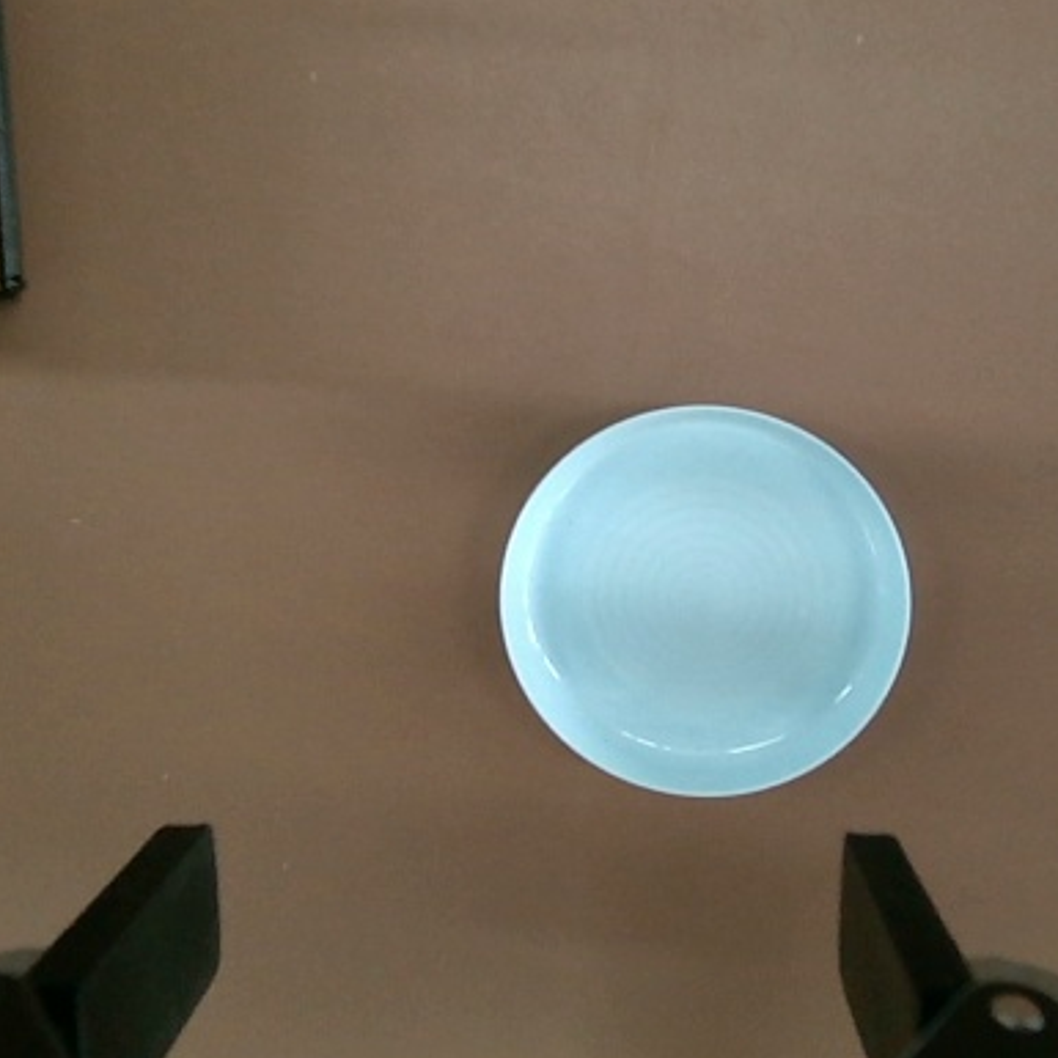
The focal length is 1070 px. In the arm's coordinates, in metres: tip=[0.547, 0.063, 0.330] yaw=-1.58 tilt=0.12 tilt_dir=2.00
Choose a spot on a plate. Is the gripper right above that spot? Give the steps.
Plate: pixel (707, 603)
Spot straight below the gripper: (658, 482)
Offset right in the image ≈ 0.022 m
Offset up in the image ≈ -0.057 m
Image right, in the arm's axes = (cos(yaw), sin(yaw)) = (cos(-1.58), sin(-1.58)) = (-0.009, -1.000)
Image up, in the arm's axes = (-sin(yaw), cos(yaw)) = (1.000, -0.009)
Move = offset right × image right + offset up × image up = 0.022 × (-0.009, -1.000) + (-0.057) × (1.000, -0.009) = (-0.057, -0.021) m
Target = tip + move = (0.547, 0.063) + (-0.057, -0.021) = (0.490, 0.042) m
Length of the move = √((-0.057)² + (-0.021)²) = 0.061 m
Lined up (within 0.02 m)? 0.061 ≥ 0.02, so no
